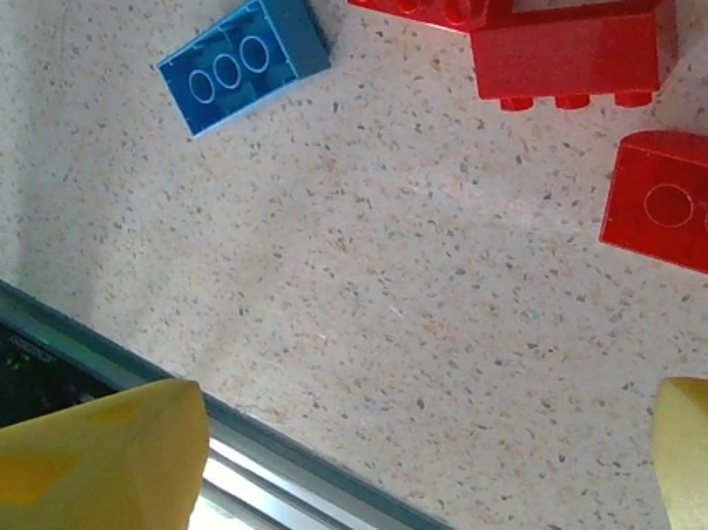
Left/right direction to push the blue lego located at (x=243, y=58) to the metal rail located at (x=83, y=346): left.
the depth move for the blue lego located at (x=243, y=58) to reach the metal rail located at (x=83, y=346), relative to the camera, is farther
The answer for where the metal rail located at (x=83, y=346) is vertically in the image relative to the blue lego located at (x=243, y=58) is down.
